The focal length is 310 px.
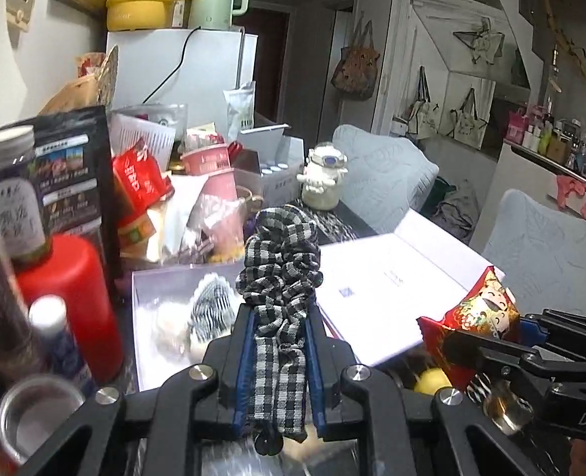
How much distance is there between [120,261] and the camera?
38.0 cm

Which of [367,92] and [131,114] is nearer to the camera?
[131,114]

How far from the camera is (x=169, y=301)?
1.335 ft

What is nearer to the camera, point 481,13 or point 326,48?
point 481,13

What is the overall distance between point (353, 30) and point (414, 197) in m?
2.237

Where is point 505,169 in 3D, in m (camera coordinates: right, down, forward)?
(1.256, -0.394, 1.467)

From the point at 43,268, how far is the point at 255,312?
0.739ft

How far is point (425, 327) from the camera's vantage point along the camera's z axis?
0.153 metres

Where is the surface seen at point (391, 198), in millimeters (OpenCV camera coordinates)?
(245, -98, 735)

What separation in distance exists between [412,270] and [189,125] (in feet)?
2.778

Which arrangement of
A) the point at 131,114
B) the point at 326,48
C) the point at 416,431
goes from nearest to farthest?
the point at 416,431 → the point at 131,114 → the point at 326,48

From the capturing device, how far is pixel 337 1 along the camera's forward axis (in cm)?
233.3

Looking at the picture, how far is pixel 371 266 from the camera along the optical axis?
1.484 feet

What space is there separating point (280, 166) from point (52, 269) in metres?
0.598

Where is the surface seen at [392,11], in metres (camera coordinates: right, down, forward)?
(0.697, -1.519, 1.586)

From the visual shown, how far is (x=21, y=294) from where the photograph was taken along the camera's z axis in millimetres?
165

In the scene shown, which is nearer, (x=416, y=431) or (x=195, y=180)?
(x=416, y=431)

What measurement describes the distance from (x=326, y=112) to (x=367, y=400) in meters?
3.234

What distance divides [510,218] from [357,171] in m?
0.456

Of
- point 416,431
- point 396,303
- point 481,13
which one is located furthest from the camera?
point 481,13

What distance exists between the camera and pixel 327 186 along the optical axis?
721 mm

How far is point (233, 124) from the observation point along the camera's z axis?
0.645 meters

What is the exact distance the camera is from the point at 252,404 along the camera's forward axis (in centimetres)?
9.4
